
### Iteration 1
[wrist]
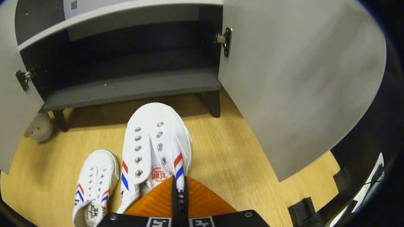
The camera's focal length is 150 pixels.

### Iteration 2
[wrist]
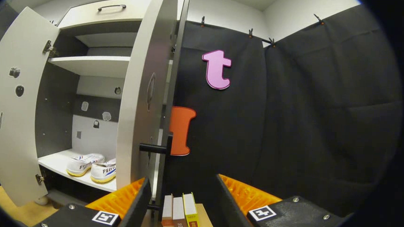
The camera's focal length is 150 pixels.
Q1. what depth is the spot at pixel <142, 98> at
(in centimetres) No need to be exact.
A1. 15 centimeters

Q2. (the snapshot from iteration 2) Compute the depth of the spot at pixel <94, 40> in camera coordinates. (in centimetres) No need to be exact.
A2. 51 centimeters

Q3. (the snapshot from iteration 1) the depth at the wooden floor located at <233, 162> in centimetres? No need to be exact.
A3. 31 centimeters

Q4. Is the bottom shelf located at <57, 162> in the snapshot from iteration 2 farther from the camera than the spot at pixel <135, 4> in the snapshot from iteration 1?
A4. Yep

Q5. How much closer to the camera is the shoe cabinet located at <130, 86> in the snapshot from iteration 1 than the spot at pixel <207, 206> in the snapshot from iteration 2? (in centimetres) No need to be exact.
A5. 49 centimeters

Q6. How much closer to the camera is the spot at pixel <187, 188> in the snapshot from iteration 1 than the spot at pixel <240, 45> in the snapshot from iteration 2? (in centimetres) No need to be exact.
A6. 77 centimeters

